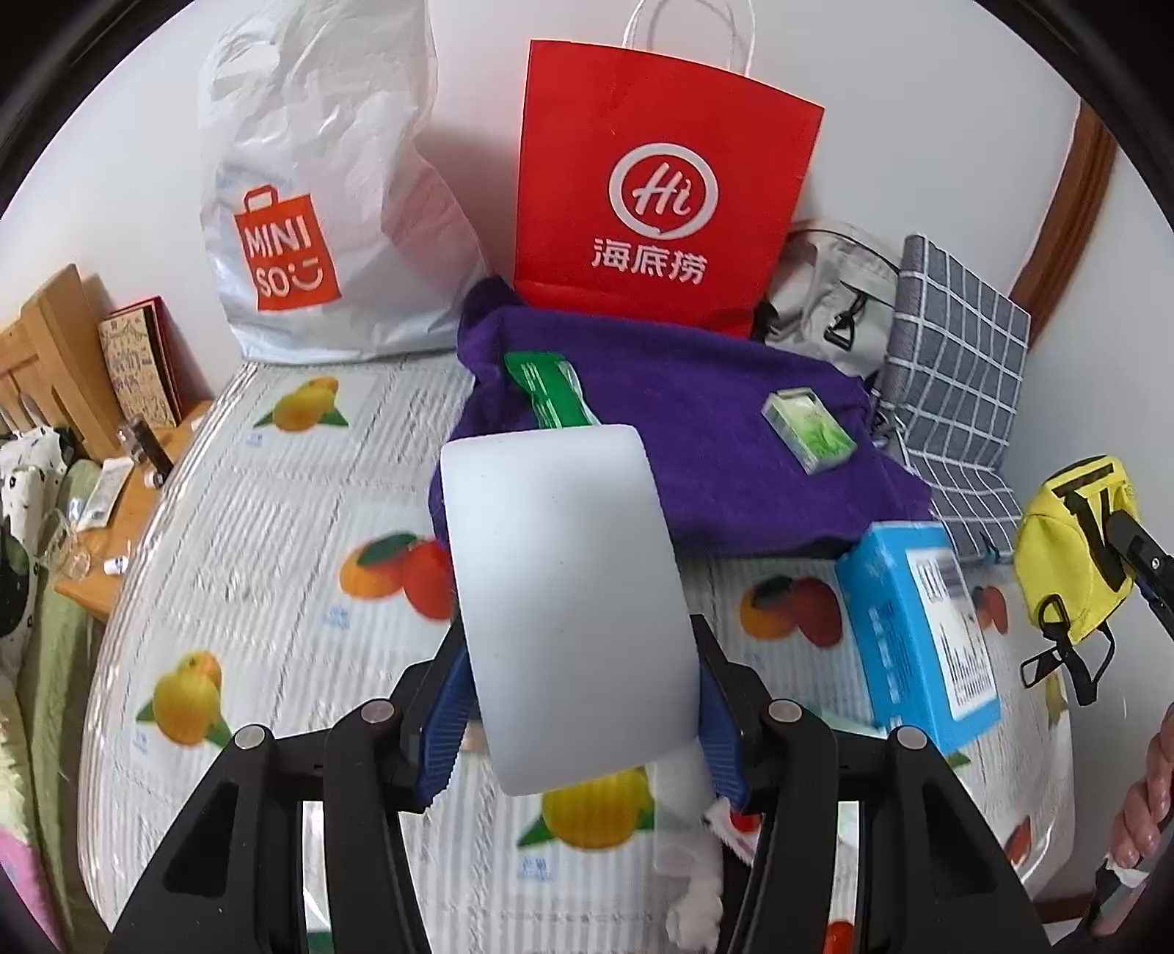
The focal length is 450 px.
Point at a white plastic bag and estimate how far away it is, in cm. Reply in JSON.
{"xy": [344, 249], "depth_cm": 23.4}
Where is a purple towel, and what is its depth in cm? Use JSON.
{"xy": [735, 494], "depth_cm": 31.0}
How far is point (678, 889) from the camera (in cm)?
16.6
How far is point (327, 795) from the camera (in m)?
0.051
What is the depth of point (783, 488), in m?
0.321
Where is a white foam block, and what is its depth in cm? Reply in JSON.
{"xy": [569, 581], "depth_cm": 9.3}
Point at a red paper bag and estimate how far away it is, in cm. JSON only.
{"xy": [662, 173], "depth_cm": 26.9}
